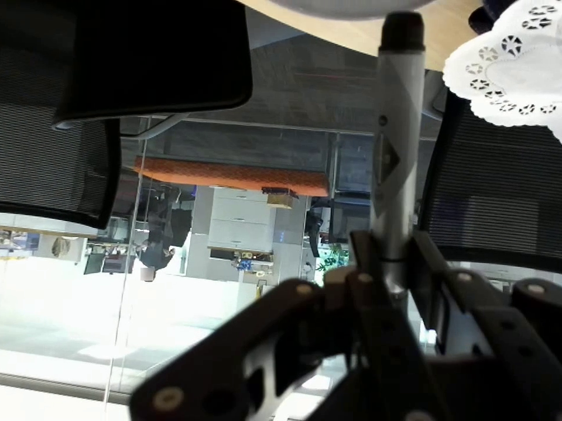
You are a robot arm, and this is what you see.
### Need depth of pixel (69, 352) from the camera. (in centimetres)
478.5 centimetres

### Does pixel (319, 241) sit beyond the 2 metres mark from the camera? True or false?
true

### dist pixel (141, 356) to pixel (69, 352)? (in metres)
0.732 metres

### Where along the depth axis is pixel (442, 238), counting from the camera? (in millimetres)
1012 millimetres

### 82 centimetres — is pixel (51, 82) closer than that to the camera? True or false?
false

